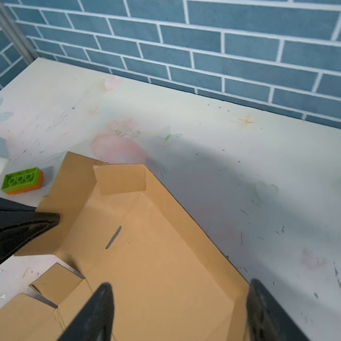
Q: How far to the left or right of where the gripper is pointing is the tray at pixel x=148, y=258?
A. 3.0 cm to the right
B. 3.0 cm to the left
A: B
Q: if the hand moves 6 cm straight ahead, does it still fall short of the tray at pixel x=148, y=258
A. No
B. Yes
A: B
